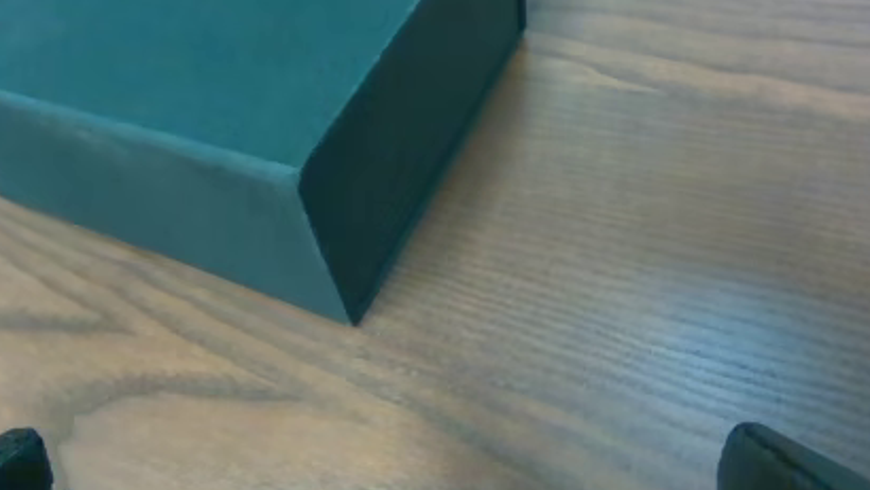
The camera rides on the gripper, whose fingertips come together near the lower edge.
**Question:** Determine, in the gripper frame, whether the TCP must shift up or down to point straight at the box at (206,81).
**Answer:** Up.

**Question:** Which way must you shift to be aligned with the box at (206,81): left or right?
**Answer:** Left.

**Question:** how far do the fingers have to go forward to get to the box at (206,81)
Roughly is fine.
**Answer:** 15 cm.

